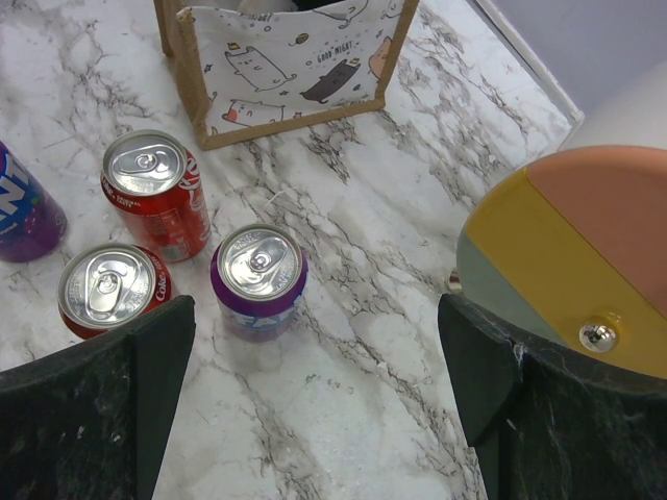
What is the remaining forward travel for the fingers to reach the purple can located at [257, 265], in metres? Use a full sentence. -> The remaining forward travel before the fingers are even with the purple can located at [257, 265] is 0.081 metres.
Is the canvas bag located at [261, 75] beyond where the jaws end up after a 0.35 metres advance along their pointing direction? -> nope
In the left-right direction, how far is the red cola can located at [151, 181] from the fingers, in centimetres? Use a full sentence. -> Seen from the wrist camera, the red cola can located at [151, 181] is offset from the fingertips by 11.4 centimetres to the left.
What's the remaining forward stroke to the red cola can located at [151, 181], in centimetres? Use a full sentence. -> Only counting the approach direction, the red cola can located at [151, 181] is forward of the fingertip plane by 13.0 centimetres.
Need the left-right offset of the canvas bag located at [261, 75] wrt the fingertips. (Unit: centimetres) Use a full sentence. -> The sideways correction needed to align the end effector with the canvas bag located at [261, 75] is 5.4 centimetres to the left.
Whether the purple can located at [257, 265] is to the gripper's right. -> nope
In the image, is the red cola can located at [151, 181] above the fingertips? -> Yep.
